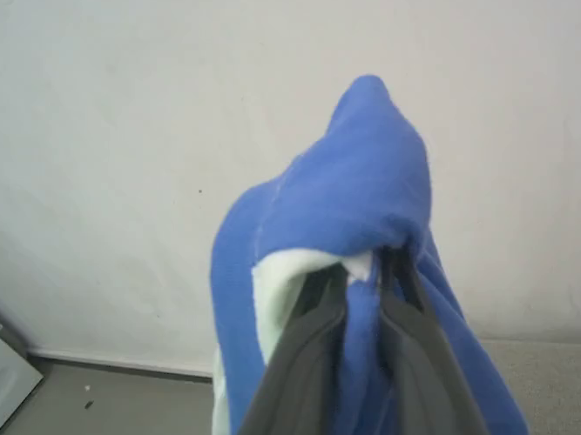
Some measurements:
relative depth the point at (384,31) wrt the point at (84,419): -32.3 inches
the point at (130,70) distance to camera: 23.4 inches
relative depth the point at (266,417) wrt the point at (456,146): -16.0 inches
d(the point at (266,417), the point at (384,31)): 17.1 inches
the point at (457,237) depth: 21.8 inches
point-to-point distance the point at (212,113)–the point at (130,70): 4.6 inches
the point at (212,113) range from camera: 23.1 inches
